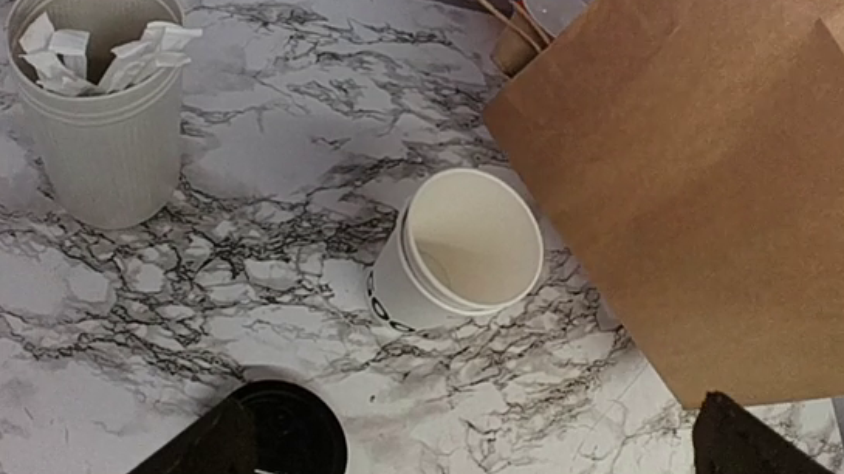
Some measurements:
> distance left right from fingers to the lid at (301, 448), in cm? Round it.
11 cm to the left.
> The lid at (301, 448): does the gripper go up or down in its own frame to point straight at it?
Down.
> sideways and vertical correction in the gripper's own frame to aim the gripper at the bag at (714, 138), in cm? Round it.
15 cm to the right, 3 cm down.
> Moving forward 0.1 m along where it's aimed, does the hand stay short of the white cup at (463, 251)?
Yes.
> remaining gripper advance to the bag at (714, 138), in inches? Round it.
9 in.
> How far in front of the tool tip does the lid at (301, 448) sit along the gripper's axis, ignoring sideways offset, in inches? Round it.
5 in.
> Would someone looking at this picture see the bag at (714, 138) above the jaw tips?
Yes.
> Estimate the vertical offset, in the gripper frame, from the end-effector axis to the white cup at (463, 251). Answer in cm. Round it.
13 cm down.
